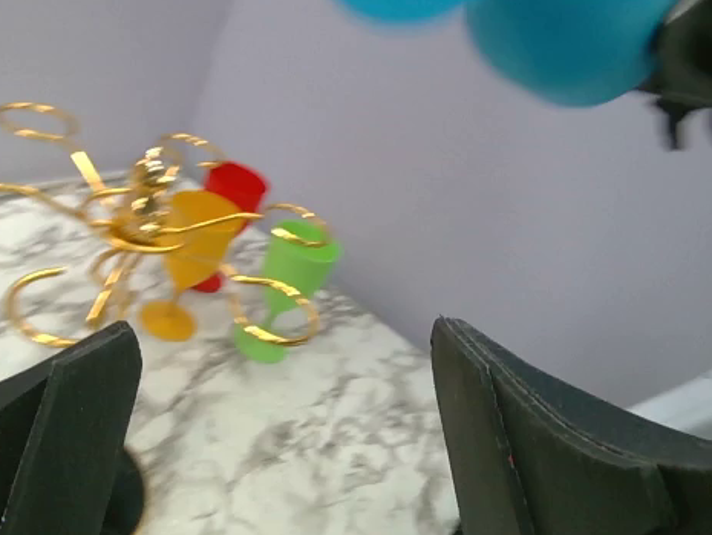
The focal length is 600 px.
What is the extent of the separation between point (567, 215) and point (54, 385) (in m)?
0.805

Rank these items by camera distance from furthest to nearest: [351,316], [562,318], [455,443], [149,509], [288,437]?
[351,316] > [562,318] > [288,437] > [149,509] > [455,443]

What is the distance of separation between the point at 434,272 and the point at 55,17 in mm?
636

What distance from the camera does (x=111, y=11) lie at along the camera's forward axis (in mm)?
799

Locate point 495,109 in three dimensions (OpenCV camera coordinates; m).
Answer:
(0.189, -0.216, 0.831)

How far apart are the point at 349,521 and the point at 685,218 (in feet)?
1.766

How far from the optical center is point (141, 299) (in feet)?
2.432

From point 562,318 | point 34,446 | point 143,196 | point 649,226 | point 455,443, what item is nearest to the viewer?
point 34,446

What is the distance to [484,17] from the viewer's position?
0.798 ft

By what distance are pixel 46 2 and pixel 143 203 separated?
542 millimetres

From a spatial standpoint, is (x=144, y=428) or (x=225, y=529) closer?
(x=225, y=529)

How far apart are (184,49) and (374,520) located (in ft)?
2.505

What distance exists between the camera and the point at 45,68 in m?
0.763

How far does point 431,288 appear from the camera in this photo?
953 mm

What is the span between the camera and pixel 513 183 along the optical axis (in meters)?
0.847

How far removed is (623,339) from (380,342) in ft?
1.090

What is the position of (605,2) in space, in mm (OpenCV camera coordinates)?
(95, -101, 232)

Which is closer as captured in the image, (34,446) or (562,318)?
(34,446)

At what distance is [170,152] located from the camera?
1103 mm

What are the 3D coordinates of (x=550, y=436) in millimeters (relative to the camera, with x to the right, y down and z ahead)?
(25, 22, 80)

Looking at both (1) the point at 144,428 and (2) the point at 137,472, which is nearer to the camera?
(2) the point at 137,472

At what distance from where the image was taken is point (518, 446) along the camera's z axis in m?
0.092

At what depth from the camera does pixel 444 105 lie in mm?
863
